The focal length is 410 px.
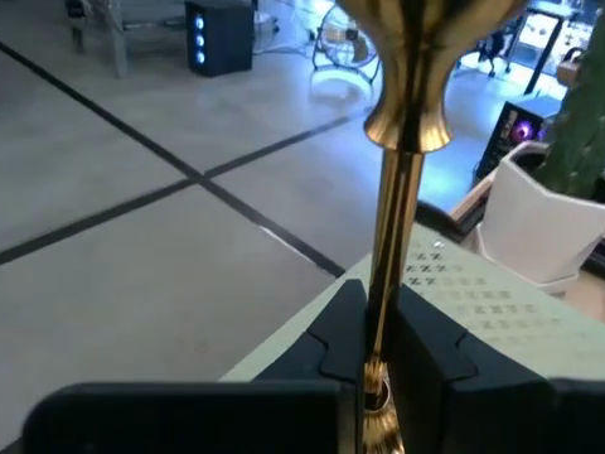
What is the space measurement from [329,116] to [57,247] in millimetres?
2033

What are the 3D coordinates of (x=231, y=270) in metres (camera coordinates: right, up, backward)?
(-0.291, -0.181, -1.724)

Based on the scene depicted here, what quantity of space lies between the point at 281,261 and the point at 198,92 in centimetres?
198.3

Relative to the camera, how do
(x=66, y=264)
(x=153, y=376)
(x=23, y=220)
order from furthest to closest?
(x=23, y=220) → (x=66, y=264) → (x=153, y=376)

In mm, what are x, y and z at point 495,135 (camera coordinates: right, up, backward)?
(1218, 575, -2468)

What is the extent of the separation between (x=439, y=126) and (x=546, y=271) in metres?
0.470

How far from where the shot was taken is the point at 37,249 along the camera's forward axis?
1.731m

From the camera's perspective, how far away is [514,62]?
13.752ft

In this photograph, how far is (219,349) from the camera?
55.56 inches

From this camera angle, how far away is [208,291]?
1618 mm

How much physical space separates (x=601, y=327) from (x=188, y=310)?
1457 mm

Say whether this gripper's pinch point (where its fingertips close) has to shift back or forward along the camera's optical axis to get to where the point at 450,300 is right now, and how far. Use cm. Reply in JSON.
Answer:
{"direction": "forward", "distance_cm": 13.6}

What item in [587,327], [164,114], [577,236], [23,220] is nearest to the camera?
[587,327]

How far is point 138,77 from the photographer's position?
10.879 feet

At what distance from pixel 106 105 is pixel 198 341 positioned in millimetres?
2103

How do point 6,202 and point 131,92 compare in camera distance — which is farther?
point 131,92

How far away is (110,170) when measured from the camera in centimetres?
223.9

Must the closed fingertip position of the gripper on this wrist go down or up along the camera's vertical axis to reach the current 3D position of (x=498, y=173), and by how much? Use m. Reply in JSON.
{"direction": "up", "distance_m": 0.084}

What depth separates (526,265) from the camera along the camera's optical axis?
1.513ft

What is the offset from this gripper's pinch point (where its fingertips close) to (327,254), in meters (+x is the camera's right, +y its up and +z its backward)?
(0.096, -0.103, -1.745)

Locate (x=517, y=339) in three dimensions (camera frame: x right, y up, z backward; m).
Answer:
(0.124, -0.065, -0.223)

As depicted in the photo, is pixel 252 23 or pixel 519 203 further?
pixel 252 23

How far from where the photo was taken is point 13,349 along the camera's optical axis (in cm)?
136.3

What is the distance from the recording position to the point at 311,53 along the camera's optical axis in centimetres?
427.3

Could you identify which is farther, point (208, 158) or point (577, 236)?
point (208, 158)

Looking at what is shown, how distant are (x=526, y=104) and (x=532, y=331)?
2520 mm

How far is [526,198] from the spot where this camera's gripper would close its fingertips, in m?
0.384
